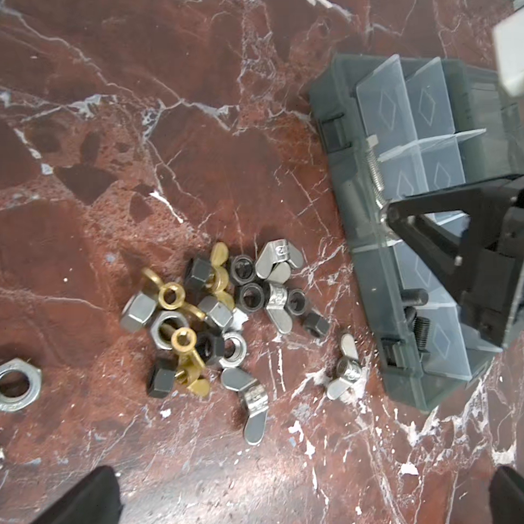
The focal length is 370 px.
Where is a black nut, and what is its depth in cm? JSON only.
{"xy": [163, 375], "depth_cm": 22.7}
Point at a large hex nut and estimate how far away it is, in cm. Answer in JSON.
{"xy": [11, 380], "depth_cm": 20.0}
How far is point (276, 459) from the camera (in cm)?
29.1
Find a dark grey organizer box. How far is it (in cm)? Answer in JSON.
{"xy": [417, 385], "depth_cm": 32.3}
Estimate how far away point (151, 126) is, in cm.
25.3
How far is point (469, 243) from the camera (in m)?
0.198
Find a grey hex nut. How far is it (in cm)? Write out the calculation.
Location: (142, 305)
Opposite edges: (127, 331), (147, 294)
Apparent size = √((147 - 127)² + (331 - 294)²) = 42 px
Actual size ≈ 2.5 cm
Distance = focal length × actual size / apparent size = 370 × 2.5 / 42 = 22.0 cm
